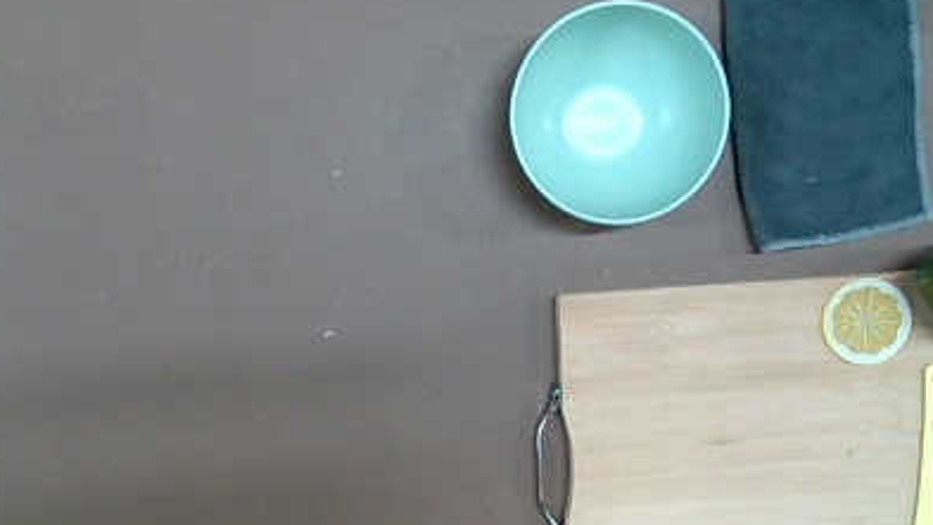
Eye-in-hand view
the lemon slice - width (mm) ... 59
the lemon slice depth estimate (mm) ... 609
